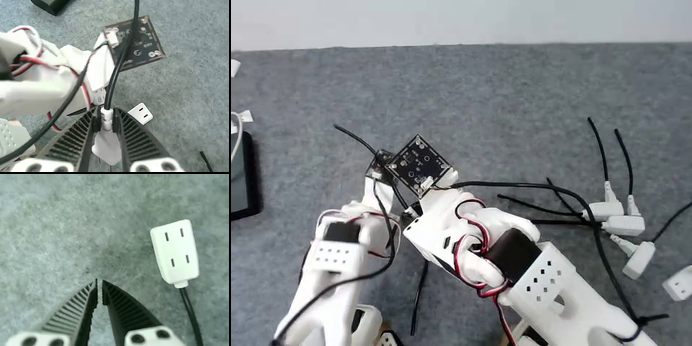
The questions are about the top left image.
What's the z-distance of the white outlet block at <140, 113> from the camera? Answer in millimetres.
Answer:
277 millimetres
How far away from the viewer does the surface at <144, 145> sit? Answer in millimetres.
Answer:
89 millimetres
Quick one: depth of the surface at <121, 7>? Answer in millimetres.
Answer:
392 millimetres
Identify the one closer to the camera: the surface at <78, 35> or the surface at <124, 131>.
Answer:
The surface at <124, 131>
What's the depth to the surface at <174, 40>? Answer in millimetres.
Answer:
349 millimetres
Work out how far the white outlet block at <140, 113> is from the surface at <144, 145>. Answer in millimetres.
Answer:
191 millimetres
